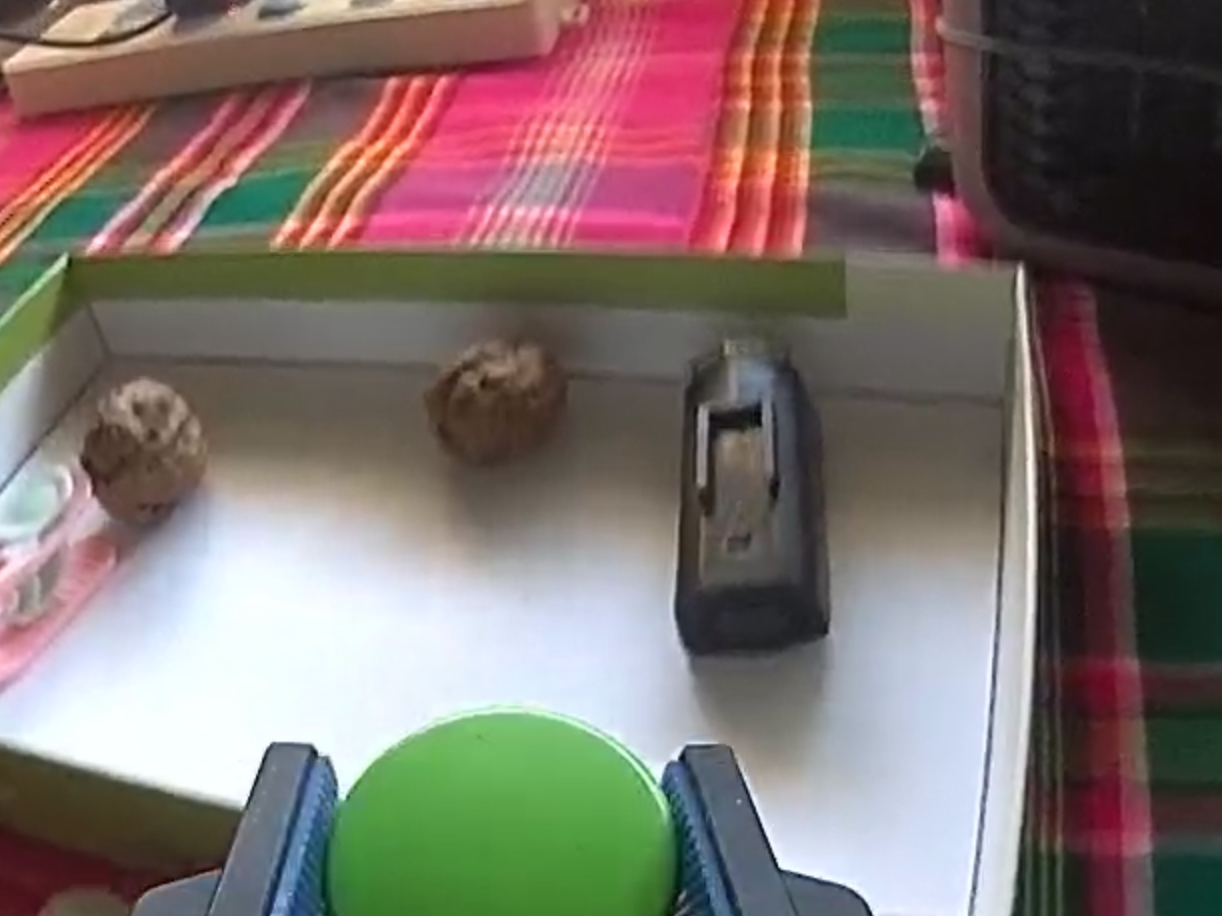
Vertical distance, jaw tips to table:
63 millimetres
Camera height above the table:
174 millimetres
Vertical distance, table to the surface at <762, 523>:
21 millimetres
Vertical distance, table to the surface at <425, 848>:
79 millimetres
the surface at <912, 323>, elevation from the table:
23 millimetres
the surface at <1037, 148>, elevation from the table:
39 millimetres
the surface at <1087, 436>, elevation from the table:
0 millimetres
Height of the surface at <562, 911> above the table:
77 millimetres
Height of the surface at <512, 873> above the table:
78 millimetres
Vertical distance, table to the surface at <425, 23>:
18 millimetres
